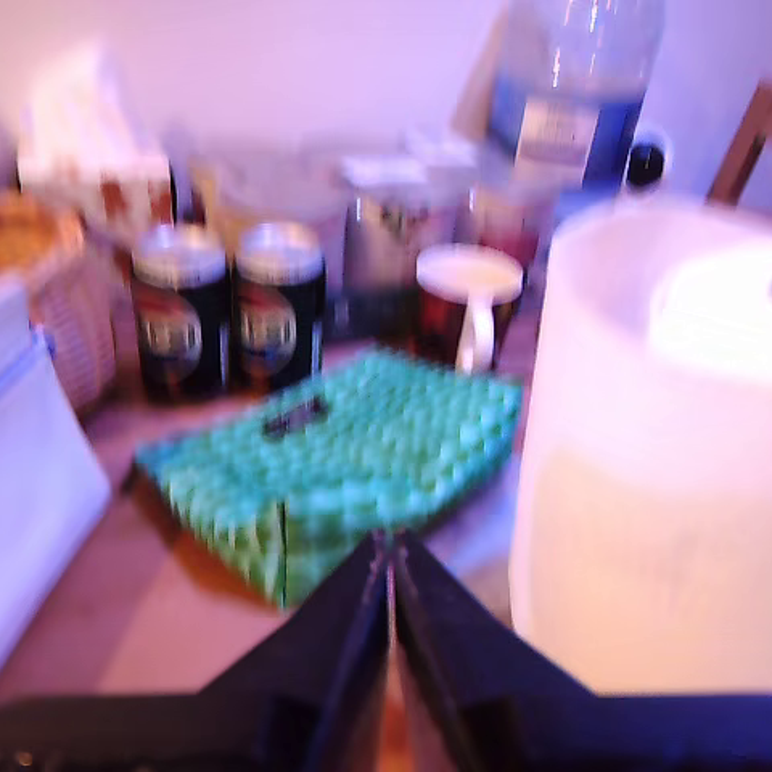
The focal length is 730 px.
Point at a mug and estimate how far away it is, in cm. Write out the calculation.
Position in the image: (470, 285)
Edge pixels: (418, 308), (515, 308)
Apparent size = 515 − 418 = 97 px
Real size ≈ 7.2 cm
Depth = focal length × real size / apparent size = 730 × 7.2 / 97 = 54.2 cm
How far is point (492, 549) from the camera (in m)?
0.42
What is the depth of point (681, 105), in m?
0.86
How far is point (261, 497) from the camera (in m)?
0.39
